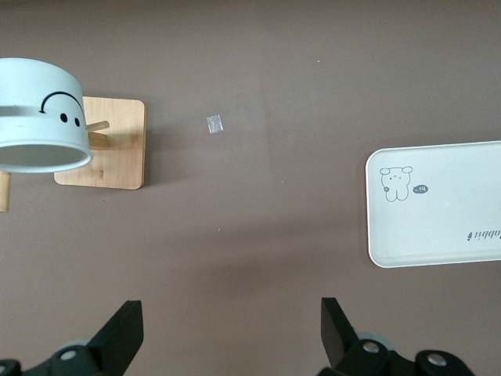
[request] Tell me whether the jaws would still fall short of the small white scrap near (214, 123) once pushed 200 millimetres along their axis. Answer yes or no.
[reply] Yes.
[request] sideways offset the small white scrap near (214, 123) vs gripper
I need it in millimetres. Just the number. Positive means left.
[reply] 60
